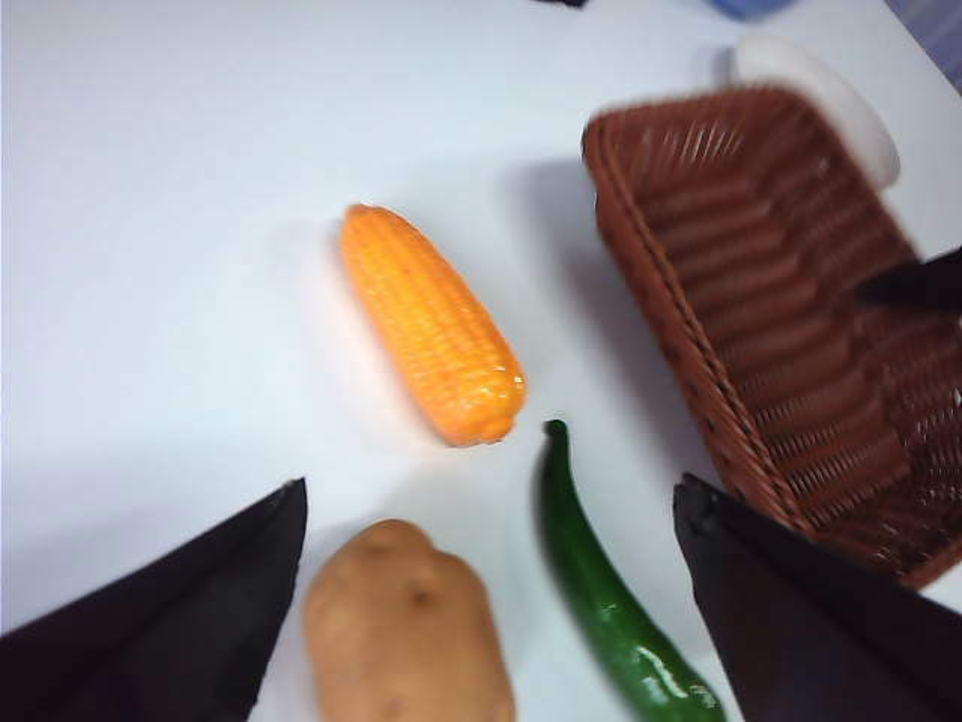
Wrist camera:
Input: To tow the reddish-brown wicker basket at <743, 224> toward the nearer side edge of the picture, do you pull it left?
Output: no
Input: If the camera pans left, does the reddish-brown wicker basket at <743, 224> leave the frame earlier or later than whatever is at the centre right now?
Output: earlier
